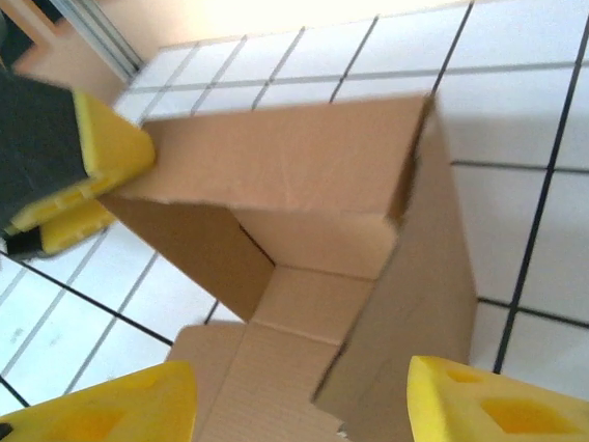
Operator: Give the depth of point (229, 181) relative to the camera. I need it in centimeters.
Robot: 15.4 centimetres
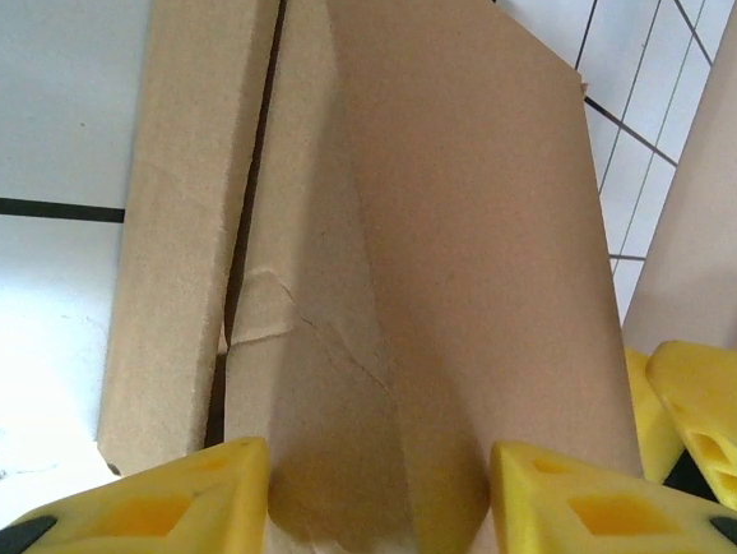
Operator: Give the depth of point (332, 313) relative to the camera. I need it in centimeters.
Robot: 8.9 centimetres
